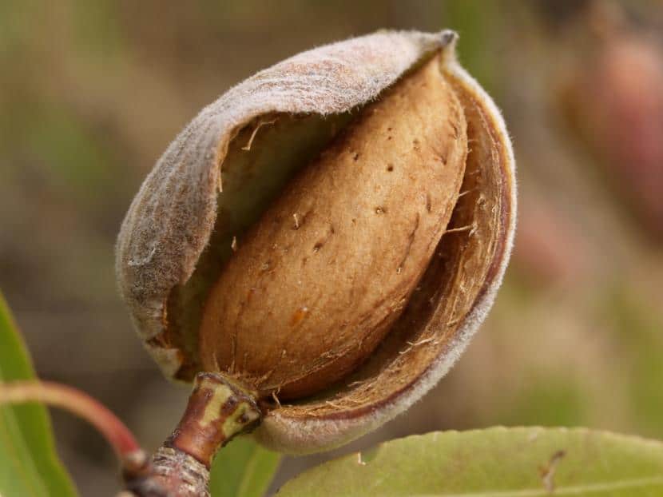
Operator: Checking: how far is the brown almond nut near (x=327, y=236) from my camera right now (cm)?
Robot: 10.1 centimetres
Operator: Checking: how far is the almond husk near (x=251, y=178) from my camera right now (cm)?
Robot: 10.7 centimetres
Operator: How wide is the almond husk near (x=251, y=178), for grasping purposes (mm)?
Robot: 34 millimetres
